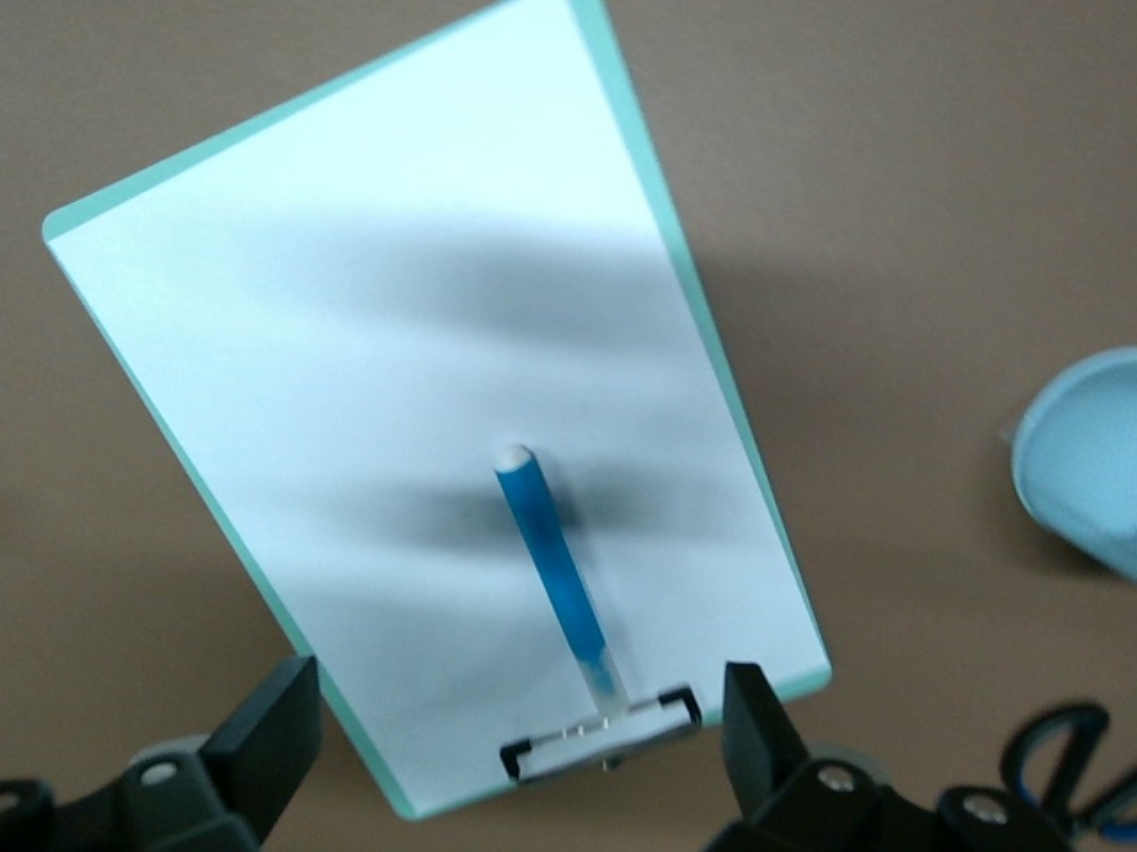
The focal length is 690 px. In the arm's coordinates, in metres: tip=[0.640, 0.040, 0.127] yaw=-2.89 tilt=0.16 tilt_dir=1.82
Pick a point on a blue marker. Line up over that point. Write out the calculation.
Blue marker: pixel (519, 471)
Spot straight below the gripper: (542, 500)
Gap right in the picture ≈ -0.008 m
Gap up in the picture ≈ 0.012 m
Picture right, in the arm's axes = (cos(yaw), sin(yaw)) = (cos(-2.89), sin(-2.89)) = (-0.969, -0.249)
Picture up, in the arm's axes = (-sin(yaw), cos(yaw)) = (0.249, -0.969)
Move = gap right * picture right + gap up * picture up = -0.008 * (-0.969, -0.249) + 0.012 * (0.249, -0.969) = (0.011, -0.010) m
Target = tip + move = (0.640, 0.040) + (0.011, -0.010) = (0.651, 0.030) m
Length of the move = sqrt(0.011^2 + (-0.010)^2) = 0.015 m
Lined up before moving (within 0.02 m)? 0.015 < 0.02, so yes
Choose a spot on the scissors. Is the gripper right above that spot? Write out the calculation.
Scissors: pixel (1084, 719)
Spot straight below the gripper: (542, 500)
Gap right in the picture ≈ 0.251 m
Gap up in the picture ≈ -0.119 m
Picture right, in the arm's axes = (cos(yaw), sin(yaw)) = (cos(-2.89), sin(-2.89)) = (-0.969, -0.249)
Picture up, in the arm's axes = (-sin(yaw), cos(yaw)) = (0.249, -0.969)
Move = gap right * picture right + gap up * picture up = 0.251 * (-0.969, -0.249) + (-0.119) * (0.249, -0.969) = (-0.273, 0.053) m
Target = tip + move = (0.640, 0.040) + (-0.273, 0.053) = (0.367, 0.093) m
Length of the move = sqrt((-0.273)^2 + 0.053^2) = 0.278 m
Lined up (within 0.02 m)? 0.278 >= 0.02, so no
